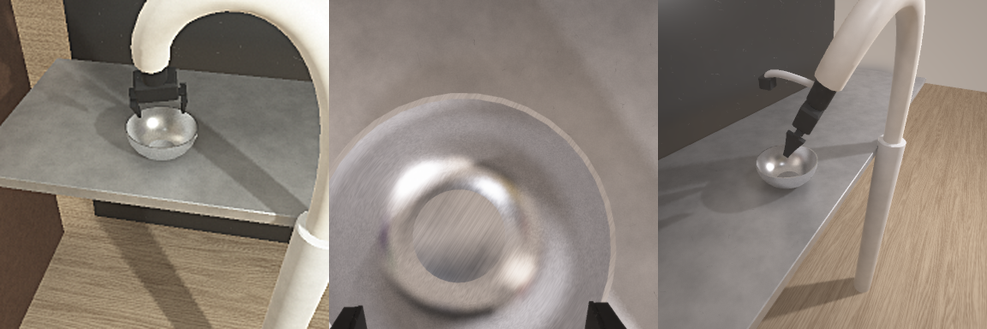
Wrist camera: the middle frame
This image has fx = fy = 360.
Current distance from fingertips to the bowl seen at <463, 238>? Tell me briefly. Something like 4 inches.
